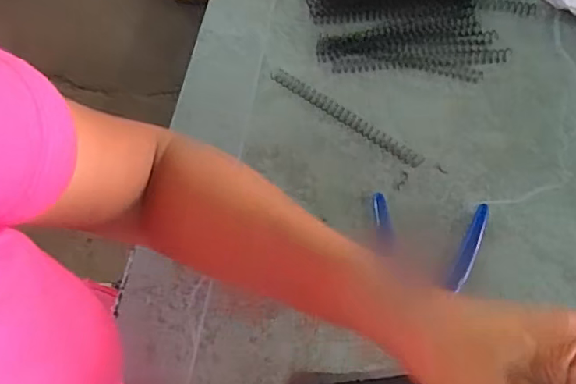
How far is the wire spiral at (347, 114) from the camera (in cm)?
44.8
